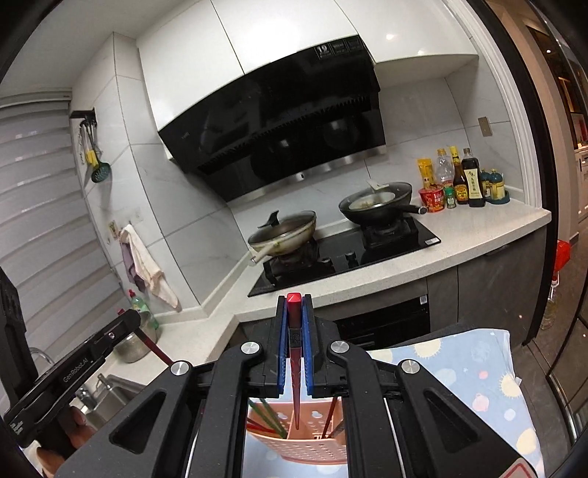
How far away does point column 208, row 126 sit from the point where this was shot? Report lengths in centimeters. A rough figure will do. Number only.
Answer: 76
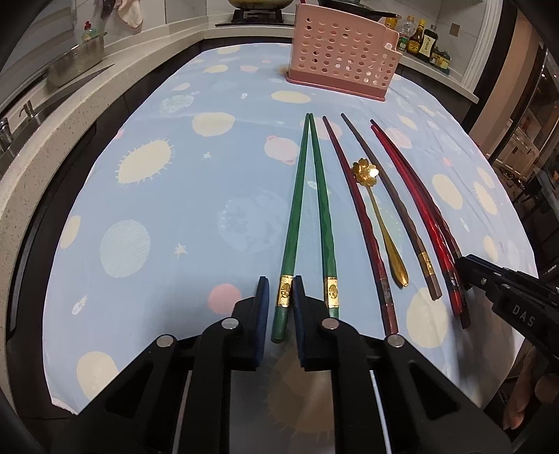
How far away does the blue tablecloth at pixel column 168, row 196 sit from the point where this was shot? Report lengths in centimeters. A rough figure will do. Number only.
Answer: 15
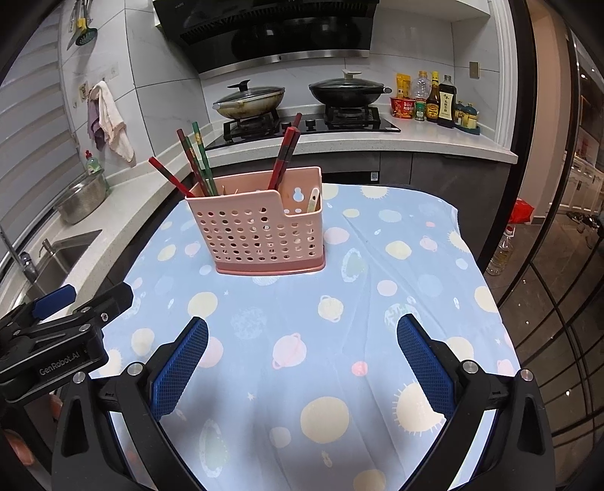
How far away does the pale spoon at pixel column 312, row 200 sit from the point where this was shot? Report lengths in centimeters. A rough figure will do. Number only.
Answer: 33
